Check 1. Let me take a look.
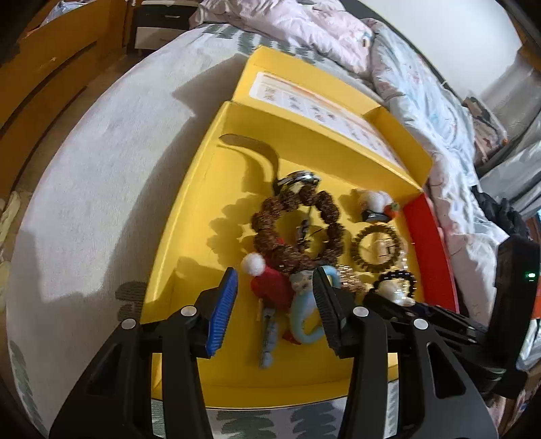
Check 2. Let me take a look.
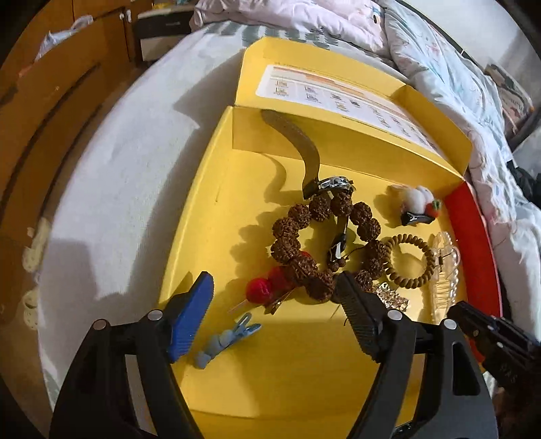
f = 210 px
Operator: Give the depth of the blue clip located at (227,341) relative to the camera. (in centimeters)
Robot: 11.7
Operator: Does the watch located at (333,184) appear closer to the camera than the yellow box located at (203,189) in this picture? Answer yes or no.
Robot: No.
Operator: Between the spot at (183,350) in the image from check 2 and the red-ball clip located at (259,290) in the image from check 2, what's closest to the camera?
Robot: spot at (183,350) in the image from check 2
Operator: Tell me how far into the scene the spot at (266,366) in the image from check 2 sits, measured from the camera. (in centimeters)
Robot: 12.1
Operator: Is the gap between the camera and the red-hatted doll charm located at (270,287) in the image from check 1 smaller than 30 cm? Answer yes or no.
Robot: Yes.
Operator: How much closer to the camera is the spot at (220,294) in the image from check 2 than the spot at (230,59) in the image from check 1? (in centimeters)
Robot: 17.1
